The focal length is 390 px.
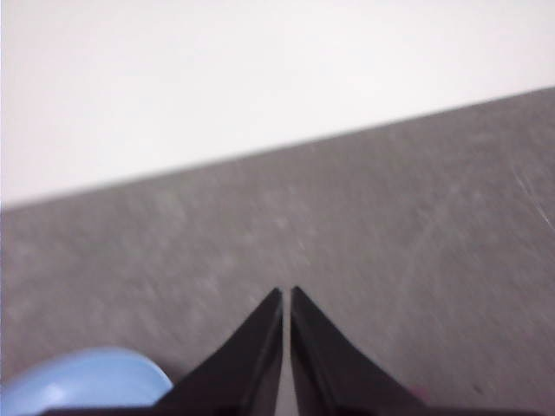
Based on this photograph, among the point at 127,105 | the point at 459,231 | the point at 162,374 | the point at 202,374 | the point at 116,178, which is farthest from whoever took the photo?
the point at 116,178

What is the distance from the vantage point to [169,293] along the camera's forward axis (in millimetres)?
412

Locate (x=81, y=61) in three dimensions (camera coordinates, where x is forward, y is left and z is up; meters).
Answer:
(0.663, 0.341, 0.245)

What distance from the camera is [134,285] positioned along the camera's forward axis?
0.44m

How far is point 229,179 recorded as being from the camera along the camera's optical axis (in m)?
0.65

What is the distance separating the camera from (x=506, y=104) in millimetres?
675

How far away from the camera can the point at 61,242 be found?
1.890ft

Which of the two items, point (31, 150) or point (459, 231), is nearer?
point (459, 231)

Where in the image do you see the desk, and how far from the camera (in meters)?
(390, 217), 0.446 meters

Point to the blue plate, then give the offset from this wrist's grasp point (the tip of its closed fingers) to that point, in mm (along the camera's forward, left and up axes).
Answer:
(82, 381), offset (197, 165, -113)

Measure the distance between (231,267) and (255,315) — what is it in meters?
0.33

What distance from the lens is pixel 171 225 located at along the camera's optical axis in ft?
1.80

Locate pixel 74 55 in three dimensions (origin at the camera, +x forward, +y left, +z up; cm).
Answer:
(65.7, 35.2, 25.4)

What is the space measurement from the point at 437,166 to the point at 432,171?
14 millimetres

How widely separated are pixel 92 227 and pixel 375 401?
61.6 cm

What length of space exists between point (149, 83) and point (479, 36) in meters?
0.56

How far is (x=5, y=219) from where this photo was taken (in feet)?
2.35

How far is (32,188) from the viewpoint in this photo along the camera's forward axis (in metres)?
0.78

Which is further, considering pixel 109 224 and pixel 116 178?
pixel 116 178
